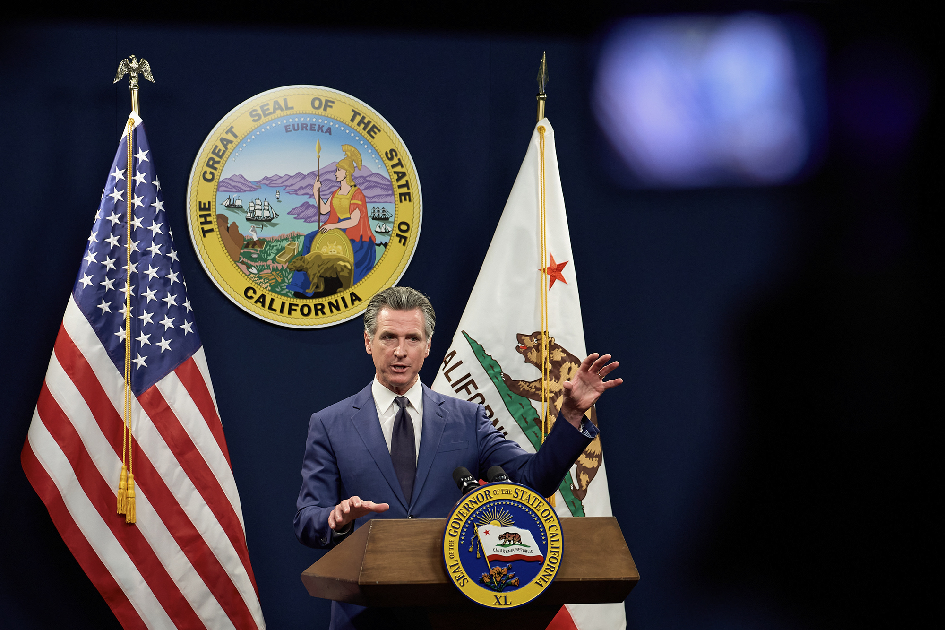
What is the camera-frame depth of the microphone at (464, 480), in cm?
913.5
